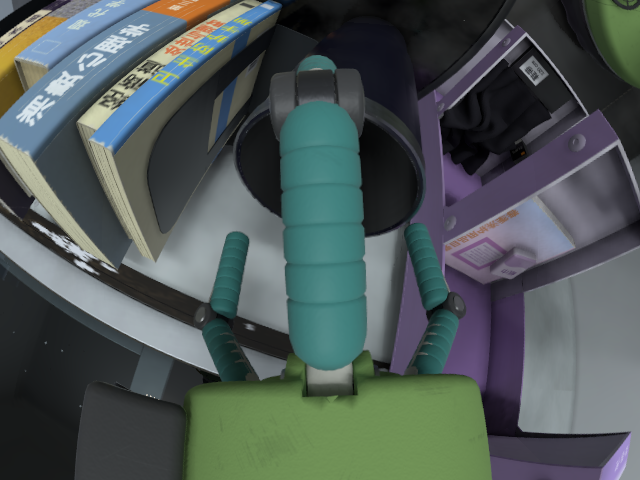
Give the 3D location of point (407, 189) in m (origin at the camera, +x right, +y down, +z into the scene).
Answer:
(0.048, -0.028, 0.145)

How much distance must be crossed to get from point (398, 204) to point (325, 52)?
95mm

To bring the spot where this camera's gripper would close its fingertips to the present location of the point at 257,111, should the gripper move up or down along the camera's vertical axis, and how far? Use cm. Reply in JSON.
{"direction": "up", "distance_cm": 3.0}

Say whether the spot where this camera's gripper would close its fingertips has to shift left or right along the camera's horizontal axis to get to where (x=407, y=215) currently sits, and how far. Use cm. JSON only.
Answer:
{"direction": "right", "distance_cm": 4.3}

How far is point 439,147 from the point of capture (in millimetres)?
461

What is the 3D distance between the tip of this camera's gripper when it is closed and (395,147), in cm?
8.2

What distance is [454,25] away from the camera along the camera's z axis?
0.177 meters

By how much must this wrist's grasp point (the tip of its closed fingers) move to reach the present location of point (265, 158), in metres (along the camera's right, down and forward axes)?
(-0.035, -0.026, 0.029)

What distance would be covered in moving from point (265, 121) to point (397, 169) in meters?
0.086

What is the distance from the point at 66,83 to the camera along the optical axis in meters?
0.087

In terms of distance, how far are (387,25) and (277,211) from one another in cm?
18.8

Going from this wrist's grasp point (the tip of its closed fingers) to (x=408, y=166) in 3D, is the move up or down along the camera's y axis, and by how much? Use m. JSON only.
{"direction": "up", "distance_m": 0.020}

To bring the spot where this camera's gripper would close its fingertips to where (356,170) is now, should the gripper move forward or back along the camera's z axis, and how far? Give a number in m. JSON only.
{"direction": "back", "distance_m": 0.088}

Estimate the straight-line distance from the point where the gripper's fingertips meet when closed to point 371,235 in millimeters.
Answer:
46

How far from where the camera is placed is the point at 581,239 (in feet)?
1.002

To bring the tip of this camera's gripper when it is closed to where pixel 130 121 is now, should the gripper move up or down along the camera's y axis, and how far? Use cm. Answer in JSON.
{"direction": "up", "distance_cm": 3.2}

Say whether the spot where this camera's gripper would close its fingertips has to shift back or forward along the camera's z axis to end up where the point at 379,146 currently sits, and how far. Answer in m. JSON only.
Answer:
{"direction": "forward", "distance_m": 0.066}

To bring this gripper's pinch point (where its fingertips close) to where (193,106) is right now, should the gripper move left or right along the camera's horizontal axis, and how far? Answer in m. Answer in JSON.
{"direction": "left", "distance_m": 0.085}

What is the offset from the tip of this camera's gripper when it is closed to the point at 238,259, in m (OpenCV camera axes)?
(-0.044, 0.033, 0.008)

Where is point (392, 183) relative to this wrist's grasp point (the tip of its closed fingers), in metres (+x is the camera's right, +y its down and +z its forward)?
(0.043, -0.012, 0.035)
